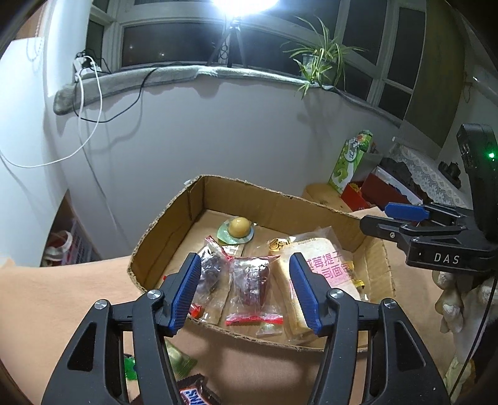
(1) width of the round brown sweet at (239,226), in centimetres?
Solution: The round brown sweet at (239,226): about 2.8 cm.
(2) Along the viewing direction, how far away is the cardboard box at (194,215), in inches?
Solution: It's 10.2 in away.
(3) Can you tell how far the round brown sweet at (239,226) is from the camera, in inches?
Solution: I'd say 9.5 in.
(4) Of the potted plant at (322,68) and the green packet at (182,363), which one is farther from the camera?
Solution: I'd go with the potted plant.
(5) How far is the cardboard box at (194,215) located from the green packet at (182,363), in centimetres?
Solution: Somewhere around 18.8 cm.
